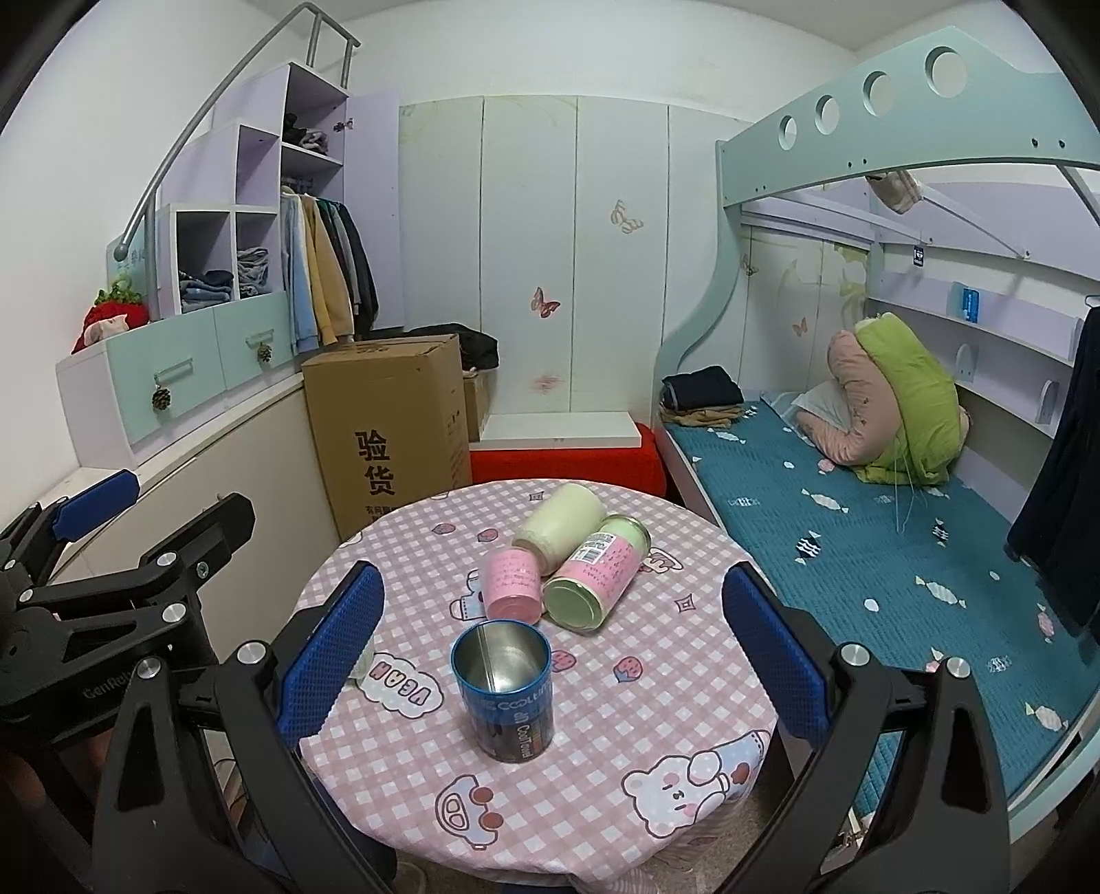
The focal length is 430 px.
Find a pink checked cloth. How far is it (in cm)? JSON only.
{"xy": [619, 723], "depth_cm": 29.9}
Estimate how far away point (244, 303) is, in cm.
92.8
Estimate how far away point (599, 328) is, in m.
1.761
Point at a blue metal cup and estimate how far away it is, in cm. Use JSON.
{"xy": [504, 681], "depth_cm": 25.1}
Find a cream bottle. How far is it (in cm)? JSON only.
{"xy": [562, 527], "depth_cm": 47.1}
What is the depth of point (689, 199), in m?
1.516
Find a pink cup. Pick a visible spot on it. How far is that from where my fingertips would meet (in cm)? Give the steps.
Where the fingertips would meet: pixel (553, 564), depth ≈ 12.9 cm
Pink cup: pixel (511, 592), depth ≈ 38.6 cm
Ahead = object depth - fingertip depth = 38.6 - 12.9 = 25.7 cm
Right of the fingertips ≈ -3.7 cm
Down from the fingertips ≈ 10.1 cm
Total distance = √(ahead² + right² + down²) = √(25.7² + (-3.7)² + 10.1²) = 27.9 cm
